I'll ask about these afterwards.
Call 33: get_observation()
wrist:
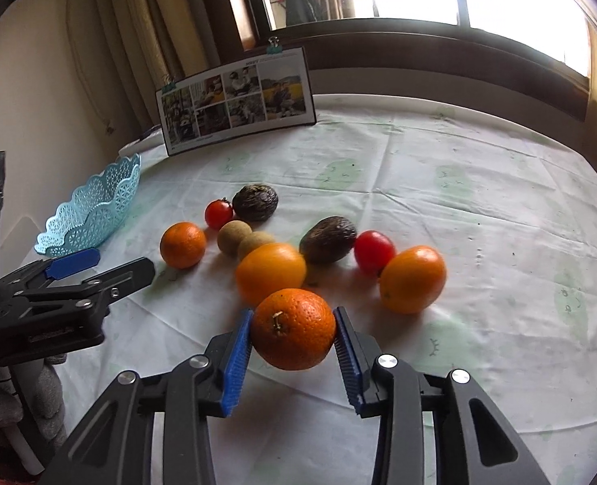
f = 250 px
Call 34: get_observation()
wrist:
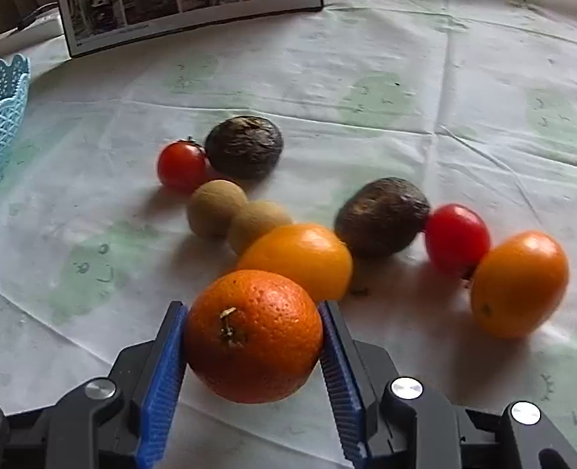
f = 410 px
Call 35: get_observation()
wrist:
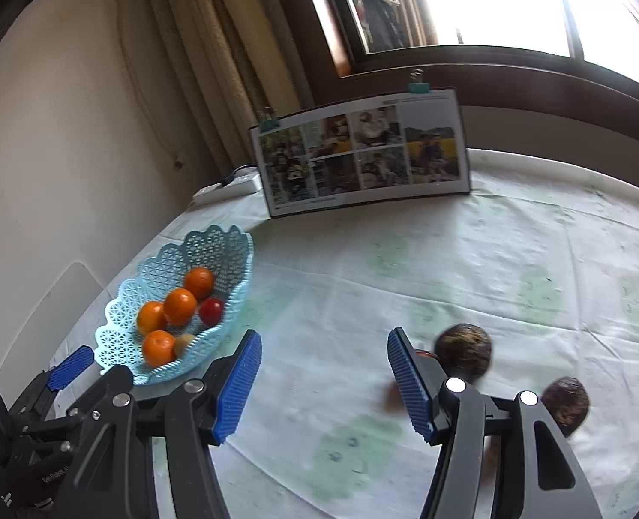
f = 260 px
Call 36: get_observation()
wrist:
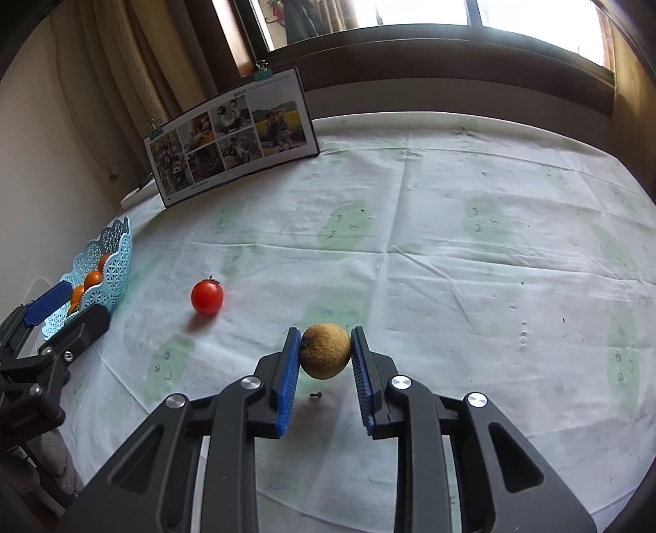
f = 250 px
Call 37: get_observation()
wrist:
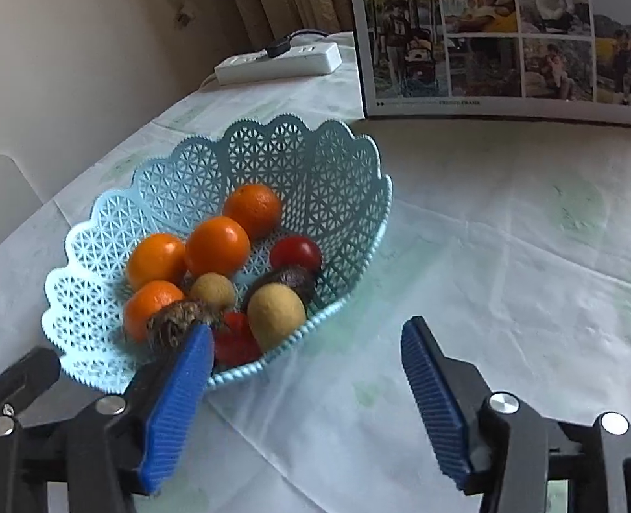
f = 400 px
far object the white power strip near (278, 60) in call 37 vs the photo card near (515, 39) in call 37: white power strip
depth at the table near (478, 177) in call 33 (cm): 21.5
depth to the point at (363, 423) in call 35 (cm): 14.2
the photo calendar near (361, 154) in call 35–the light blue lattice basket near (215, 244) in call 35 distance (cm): 21.8
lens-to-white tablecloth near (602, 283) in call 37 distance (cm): 17.4
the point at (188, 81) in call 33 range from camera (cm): 35.7
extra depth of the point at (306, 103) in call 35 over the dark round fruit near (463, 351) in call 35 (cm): 59.7
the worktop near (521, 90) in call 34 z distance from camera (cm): 23.5
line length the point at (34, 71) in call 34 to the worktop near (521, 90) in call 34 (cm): 50.6
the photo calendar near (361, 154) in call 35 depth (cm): 32.2
